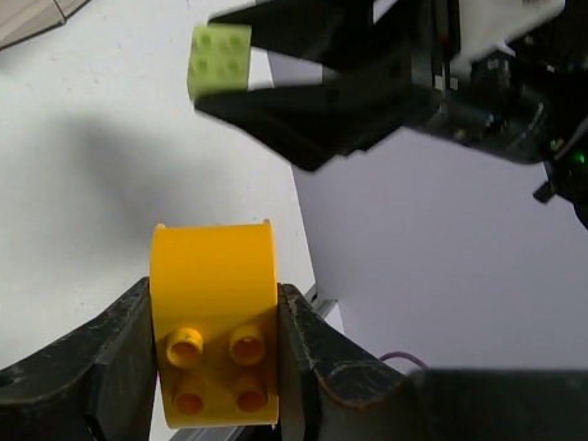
### The pale green lego seen at x=219, y=53 less wide than 2 inches?
yep

